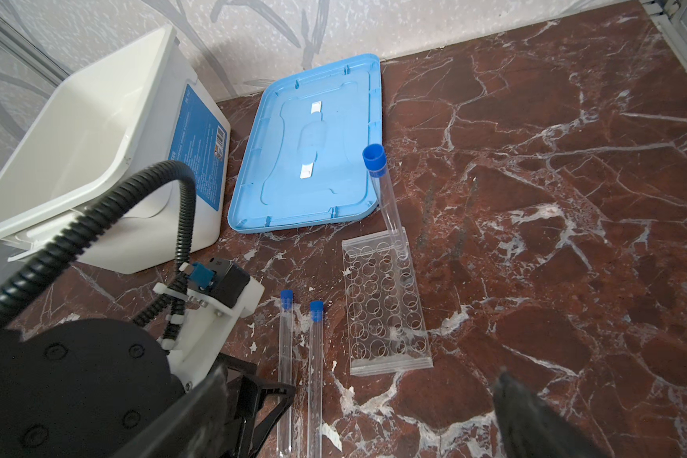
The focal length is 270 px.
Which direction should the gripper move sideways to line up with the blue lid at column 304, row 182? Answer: Left.
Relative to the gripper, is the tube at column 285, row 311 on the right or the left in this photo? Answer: Left.
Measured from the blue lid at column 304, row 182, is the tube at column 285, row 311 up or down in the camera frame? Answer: Down.
